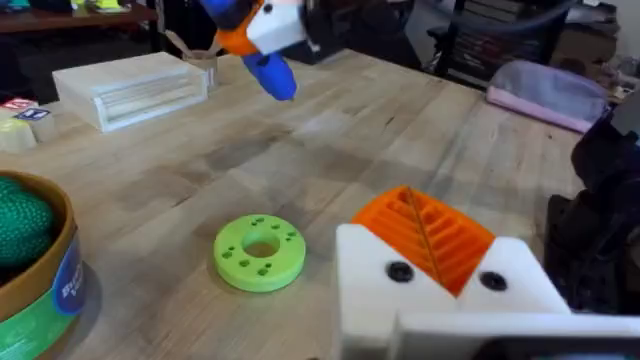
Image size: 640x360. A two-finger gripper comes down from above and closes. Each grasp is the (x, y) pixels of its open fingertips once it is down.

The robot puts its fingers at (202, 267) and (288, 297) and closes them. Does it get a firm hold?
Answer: No

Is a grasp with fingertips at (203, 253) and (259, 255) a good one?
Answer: Yes

